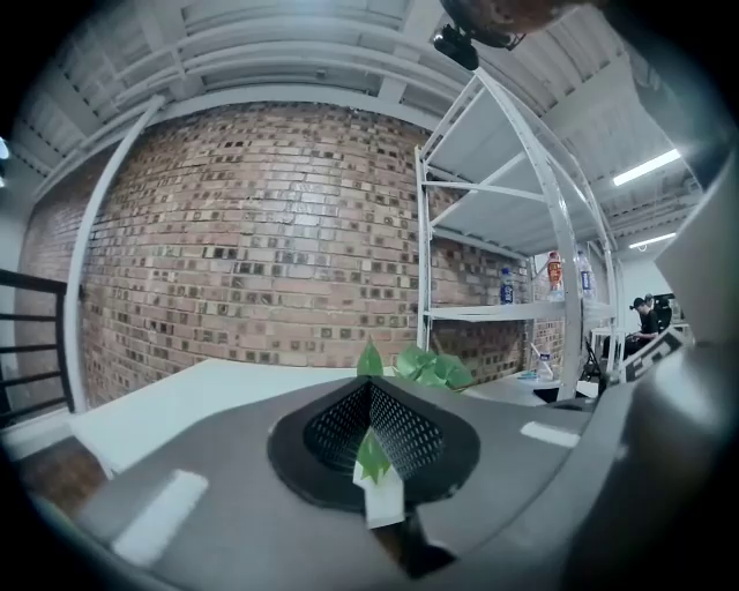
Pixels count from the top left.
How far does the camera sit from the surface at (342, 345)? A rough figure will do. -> I'd say 71 centimetres.
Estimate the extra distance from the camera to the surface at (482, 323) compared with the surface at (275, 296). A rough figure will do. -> Close to 25 centimetres.
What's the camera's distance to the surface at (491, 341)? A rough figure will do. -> Roughly 92 centimetres.
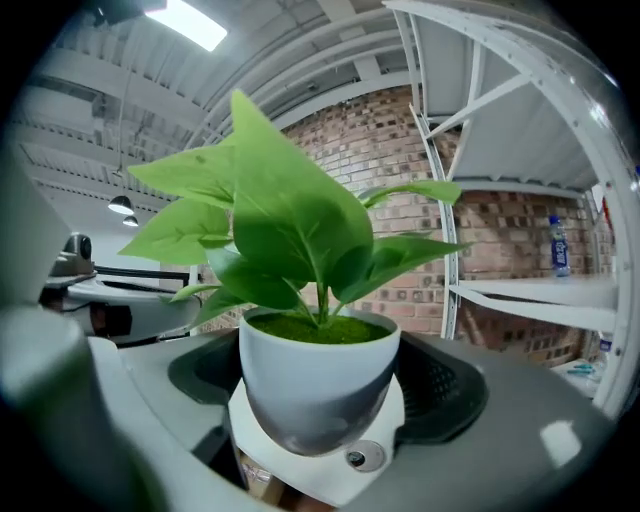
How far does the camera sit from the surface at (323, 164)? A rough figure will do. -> I'd say 87 centimetres.
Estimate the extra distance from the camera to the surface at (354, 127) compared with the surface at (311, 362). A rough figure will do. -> Close to 75 centimetres.
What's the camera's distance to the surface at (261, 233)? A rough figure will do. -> Roughly 6 centimetres.
